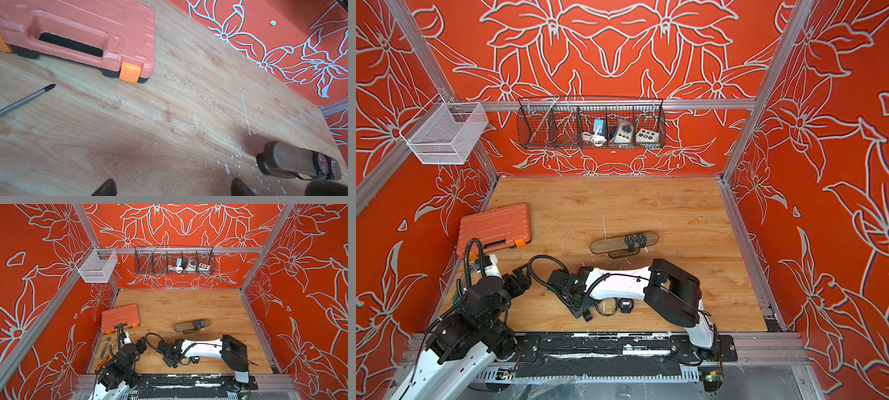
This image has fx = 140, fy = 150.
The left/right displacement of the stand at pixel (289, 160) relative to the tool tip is twenty-one centimetres right.
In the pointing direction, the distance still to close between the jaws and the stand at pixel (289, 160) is twelve centimetres.
